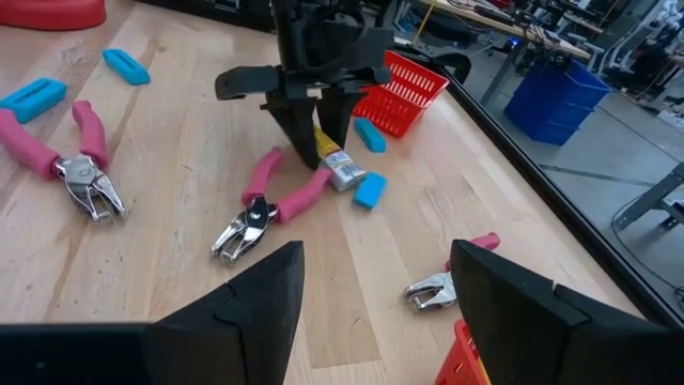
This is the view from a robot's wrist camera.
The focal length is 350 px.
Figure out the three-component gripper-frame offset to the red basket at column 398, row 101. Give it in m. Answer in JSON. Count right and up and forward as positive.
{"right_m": 0.055, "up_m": 0.013, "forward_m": 0.334}
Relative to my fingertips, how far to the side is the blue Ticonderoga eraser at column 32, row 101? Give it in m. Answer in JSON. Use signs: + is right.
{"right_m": -0.266}
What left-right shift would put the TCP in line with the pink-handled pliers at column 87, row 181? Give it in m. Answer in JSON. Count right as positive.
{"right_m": -0.188}
